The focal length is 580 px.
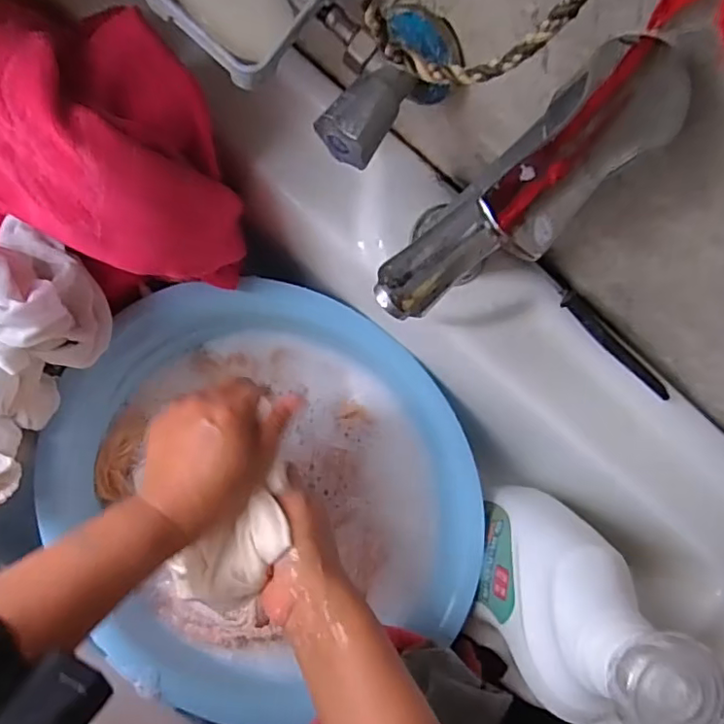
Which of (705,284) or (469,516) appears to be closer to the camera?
(705,284)

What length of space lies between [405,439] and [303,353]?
12.5cm

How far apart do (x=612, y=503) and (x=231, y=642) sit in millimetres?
356

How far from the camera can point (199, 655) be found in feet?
1.556

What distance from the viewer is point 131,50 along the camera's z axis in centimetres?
35.0

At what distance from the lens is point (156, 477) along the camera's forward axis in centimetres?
35.4

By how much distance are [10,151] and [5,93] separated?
0.030 meters

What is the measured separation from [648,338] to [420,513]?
23.9 cm

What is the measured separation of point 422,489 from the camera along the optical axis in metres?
0.540

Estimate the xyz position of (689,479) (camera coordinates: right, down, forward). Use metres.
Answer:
(0.258, 0.096, 0.477)

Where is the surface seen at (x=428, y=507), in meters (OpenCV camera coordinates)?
(0.061, 0.137, 0.536)

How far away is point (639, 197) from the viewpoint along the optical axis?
1.118 feet

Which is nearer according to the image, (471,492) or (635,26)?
(635,26)

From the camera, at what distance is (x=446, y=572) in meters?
0.521

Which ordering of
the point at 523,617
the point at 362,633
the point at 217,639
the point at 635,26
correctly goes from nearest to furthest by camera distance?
the point at 635,26 → the point at 362,633 → the point at 523,617 → the point at 217,639

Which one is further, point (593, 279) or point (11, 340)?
point (593, 279)

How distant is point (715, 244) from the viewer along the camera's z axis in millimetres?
335

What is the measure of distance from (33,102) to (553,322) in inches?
14.24

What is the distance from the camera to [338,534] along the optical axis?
1.741ft

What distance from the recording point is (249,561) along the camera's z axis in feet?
1.218

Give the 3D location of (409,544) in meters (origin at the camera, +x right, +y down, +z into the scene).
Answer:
(0.044, 0.173, 0.538)

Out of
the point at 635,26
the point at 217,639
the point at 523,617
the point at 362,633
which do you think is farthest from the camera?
the point at 217,639

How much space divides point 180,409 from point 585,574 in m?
0.299
